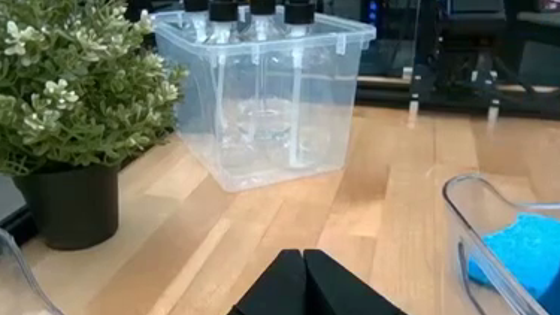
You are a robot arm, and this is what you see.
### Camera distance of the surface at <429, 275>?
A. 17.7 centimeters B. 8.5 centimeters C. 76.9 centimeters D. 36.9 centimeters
D

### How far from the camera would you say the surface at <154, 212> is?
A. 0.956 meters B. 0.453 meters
B

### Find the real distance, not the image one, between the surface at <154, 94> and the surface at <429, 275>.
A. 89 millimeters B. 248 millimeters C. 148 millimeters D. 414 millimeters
B

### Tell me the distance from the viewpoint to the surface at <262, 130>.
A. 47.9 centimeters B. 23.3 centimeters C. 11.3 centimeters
A

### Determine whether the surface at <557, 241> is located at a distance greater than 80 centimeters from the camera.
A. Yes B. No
B

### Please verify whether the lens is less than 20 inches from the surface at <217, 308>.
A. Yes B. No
A

